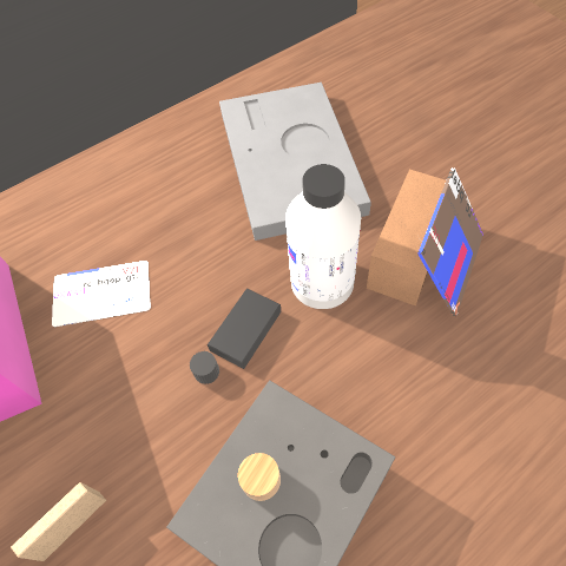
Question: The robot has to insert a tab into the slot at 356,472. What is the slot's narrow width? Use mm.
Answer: 15

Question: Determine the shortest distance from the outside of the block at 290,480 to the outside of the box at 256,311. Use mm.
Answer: 36

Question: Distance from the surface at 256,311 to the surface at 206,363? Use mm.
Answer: 62

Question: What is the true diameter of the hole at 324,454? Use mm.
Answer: 6

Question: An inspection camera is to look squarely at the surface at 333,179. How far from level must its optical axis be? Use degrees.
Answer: 90

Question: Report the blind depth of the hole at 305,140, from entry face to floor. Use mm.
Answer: 3

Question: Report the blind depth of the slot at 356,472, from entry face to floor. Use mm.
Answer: 14

